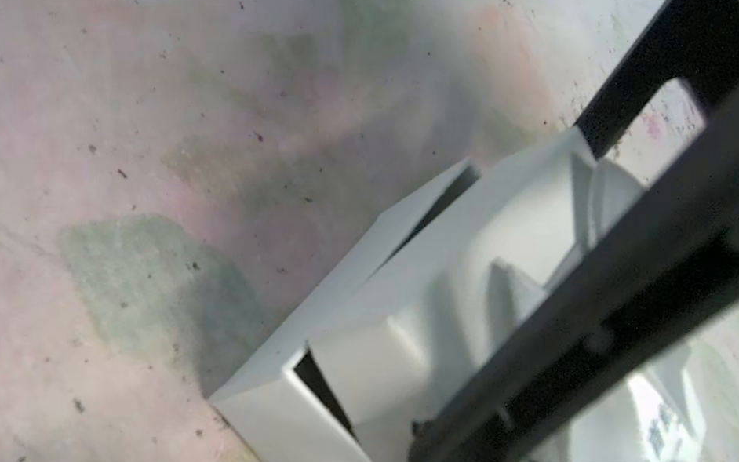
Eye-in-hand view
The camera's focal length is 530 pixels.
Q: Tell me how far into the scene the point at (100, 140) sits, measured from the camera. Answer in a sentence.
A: The point at (100, 140) is at a depth of 10.5 cm.
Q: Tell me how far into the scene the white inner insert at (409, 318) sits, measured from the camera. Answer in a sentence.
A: The white inner insert at (409, 318) is at a depth of 8.3 cm.
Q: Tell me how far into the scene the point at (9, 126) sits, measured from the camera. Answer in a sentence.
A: The point at (9, 126) is at a depth of 9.5 cm.
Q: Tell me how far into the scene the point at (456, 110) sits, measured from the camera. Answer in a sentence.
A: The point at (456, 110) is at a depth of 18.3 cm.
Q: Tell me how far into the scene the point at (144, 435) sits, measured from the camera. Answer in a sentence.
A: The point at (144, 435) is at a depth of 9.0 cm.
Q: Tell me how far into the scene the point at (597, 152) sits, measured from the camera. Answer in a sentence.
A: The point at (597, 152) is at a depth of 13.4 cm.
